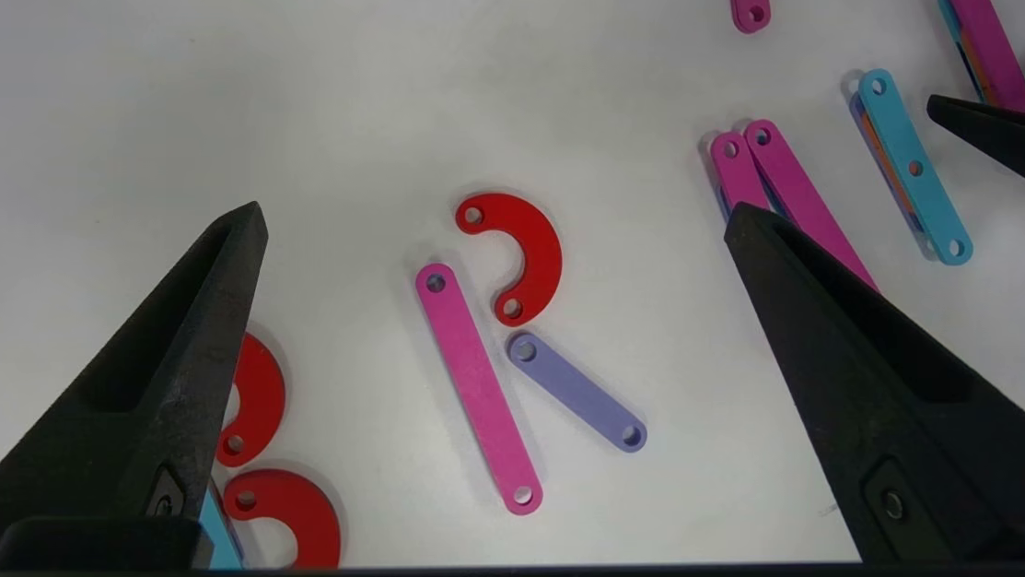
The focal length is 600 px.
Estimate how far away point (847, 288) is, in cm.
9.5
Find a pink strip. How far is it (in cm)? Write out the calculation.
Pixel: (449, 320)
Opposite edges: (428, 266), (529, 512)
Apparent size = sqrt((529 - 428)**2 + (512 - 266)**2) = 266 px
True size ~ 13.1 cm
Distance from the camera = focal length * true size / apparent size = 600 * 13.1 / 266 = 29.5 cm
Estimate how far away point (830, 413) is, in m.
0.090
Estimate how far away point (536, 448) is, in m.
0.305
